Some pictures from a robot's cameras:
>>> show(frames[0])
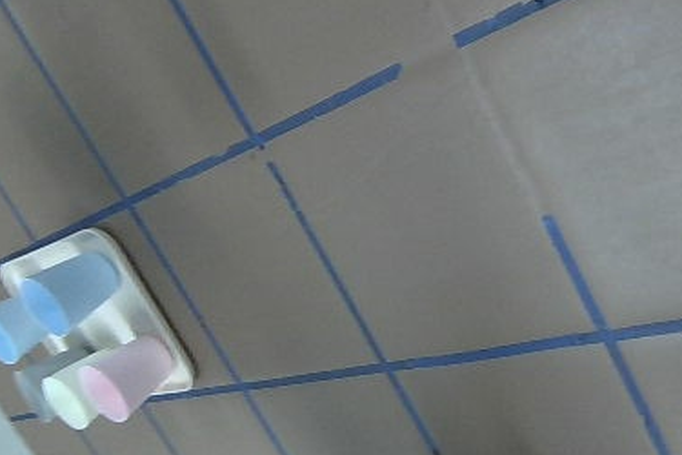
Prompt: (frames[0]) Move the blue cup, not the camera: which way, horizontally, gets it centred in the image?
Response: Right.

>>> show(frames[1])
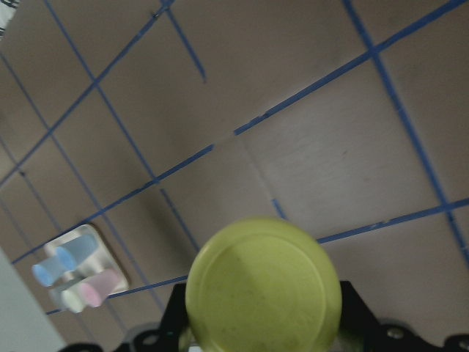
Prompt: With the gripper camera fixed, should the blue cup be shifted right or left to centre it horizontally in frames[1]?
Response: Right.

